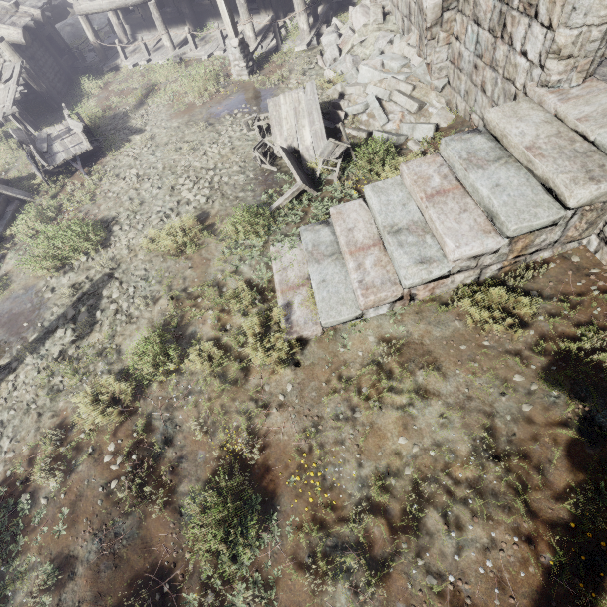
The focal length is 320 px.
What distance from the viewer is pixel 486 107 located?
652 centimetres

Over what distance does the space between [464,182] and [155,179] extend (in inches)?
338

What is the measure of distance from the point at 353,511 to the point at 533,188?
5.26 meters

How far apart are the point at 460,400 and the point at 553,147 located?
153 inches

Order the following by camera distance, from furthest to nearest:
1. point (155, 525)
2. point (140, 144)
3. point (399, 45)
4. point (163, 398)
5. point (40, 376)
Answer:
1. point (140, 144)
2. point (399, 45)
3. point (40, 376)
4. point (163, 398)
5. point (155, 525)

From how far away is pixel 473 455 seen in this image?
4.23 metres

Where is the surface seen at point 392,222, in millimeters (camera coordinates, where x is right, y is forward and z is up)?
(1561, 5571, 1426)

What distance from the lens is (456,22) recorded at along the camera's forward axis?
266 inches

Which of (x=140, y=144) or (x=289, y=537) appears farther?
(x=140, y=144)

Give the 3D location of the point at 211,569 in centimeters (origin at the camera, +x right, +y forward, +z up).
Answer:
(-130, 460, -377)

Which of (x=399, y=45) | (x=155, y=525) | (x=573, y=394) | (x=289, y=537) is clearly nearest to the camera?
(x=573, y=394)

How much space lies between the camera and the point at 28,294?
26.4 feet

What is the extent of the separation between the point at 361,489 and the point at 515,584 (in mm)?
1908

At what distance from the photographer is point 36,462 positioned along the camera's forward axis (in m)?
5.56

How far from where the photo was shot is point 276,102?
890cm

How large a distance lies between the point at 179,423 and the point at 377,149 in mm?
7233

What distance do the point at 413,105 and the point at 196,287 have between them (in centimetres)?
689

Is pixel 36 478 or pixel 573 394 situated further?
pixel 36 478

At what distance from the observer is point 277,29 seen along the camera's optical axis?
40.8 ft

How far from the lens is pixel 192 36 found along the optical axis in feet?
45.8

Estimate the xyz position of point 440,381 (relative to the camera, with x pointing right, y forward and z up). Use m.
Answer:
(2.05, 4.77, -1.16)

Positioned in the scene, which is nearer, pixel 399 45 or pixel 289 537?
pixel 289 537

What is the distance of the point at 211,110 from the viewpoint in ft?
37.4
